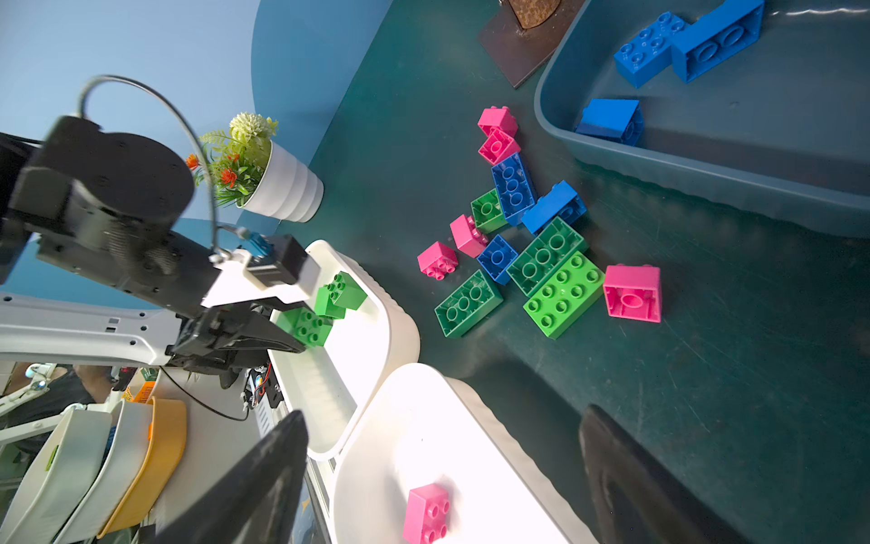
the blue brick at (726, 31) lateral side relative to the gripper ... right
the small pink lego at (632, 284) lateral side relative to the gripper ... right
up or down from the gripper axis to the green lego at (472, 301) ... down
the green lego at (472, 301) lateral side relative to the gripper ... right
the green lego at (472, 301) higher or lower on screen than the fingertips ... higher
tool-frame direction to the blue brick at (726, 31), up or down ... up
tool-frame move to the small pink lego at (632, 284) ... right by 0.133 m, then down by 0.024 m, then forward by 0.109 m
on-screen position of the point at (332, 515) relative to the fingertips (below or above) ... below
